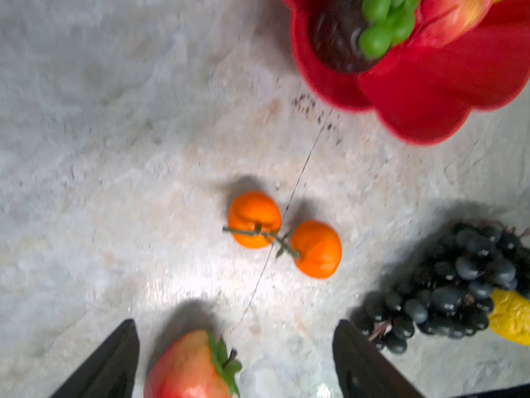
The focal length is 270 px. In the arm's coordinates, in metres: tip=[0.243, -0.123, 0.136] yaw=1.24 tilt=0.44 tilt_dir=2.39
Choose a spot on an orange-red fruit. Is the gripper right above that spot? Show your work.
Orange-red fruit: at (253, 212)
Spot straight below the gripper: (202, 233)
Gap right in the image ~ 0.036 m
Gap up in the image ~ 0.020 m
Image right, in the arm's axes = (cos(yaw), sin(yaw)) = (cos(1.24), sin(1.24)) = (0.325, 0.946)
Image up, in the arm's axes = (-sin(yaw), cos(yaw)) = (-0.946, 0.325)
Move = gap right * image right + gap up * image up = 0.036 * (0.325, 0.946) + 0.020 * (-0.946, 0.325) = (-0.007, 0.041) m
Goal = tip + move = (0.243, -0.123) + (-0.007, 0.041) = (0.236, -0.082) m
Length of the move = sqrt((-0.007)**2 + 0.041**2) = 0.042 m
Lined up (within 0.02 m)? 0.042 >= 0.02, so no
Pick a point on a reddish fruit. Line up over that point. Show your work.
Reddish fruit: at (191, 376)
Spot straight below the gripper: (202, 233)
Gap right in the image ~ -0.012 m
Gap up in the image ~ -0.079 m
Image right, in the arm's axes = (cos(yaw), sin(yaw)) = (cos(1.24), sin(1.24)) = (0.325, 0.946)
Image up, in the arm's axes = (-sin(yaw), cos(yaw)) = (-0.946, 0.325)
Move = gap right * image right + gap up * image up = -0.012 * (0.325, 0.946) + (-0.079) * (-0.946, 0.325) = (0.071, -0.037) m
Goal = tip + move = (0.243, -0.123) + (0.071, -0.037) = (0.314, -0.160) m
Length of the move = sqrt(0.071**2 + (-0.037)**2) = 0.080 m
Already lined up (within 0.02 m)? 0.080 >= 0.02, so no
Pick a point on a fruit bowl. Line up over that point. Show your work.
Fruit bowl: at (424, 89)
Spot straight below the gripper: (202, 233)
Gap right in the image ~ 0.191 m
Gap up in the image ~ 0.112 m
Image right, in the arm's axes = (cos(yaw), sin(yaw)) = (cos(1.24), sin(1.24)) = (0.325, 0.946)
Image up, in the arm's axes = (-sin(yaw), cos(yaw)) = (-0.946, 0.325)
Move = gap right * image right + gap up * image up = 0.191 * (0.325, 0.946) + 0.112 * (-0.946, 0.325) = (-0.044, 0.217) m
Goal = tip + move = (0.243, -0.123) + (-0.044, 0.217) = (0.199, 0.094) m
Length of the move = sqrt((-0.044)**2 + 0.217**2) = 0.221 m
Already lined up (within 0.02 m)? 0.221 >= 0.02, so no
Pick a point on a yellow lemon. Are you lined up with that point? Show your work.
Yellow lemon: at (523, 321)
Spot straight below the gripper: (202, 233)
Gap right in the image ~ 0.291 m
Gap up in the image ~ -0.084 m
Image right, in the arm's axes = (cos(yaw), sin(yaw)) = (cos(1.24), sin(1.24)) = (0.325, 0.946)
Image up, in the arm's axes = (-sin(yaw), cos(yaw)) = (-0.946, 0.325)
Move = gap right * image right + gap up * image up = 0.291 * (0.325, 0.946) + (-0.084) * (-0.946, 0.325) = (0.174, 0.248) m
Goal = tip + move = (0.243, -0.123) + (0.174, 0.248) = (0.417, 0.125) m
Length of the move = sqrt(0.174**2 + 0.248**2) = 0.303 m
Lined up (within 0.02 m)? 0.303 >= 0.02, so no
